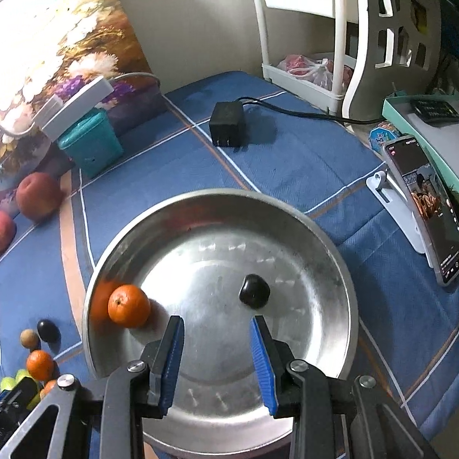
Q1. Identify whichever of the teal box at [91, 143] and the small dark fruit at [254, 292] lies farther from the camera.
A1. teal box

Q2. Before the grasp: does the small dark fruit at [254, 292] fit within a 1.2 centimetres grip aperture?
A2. Nope.

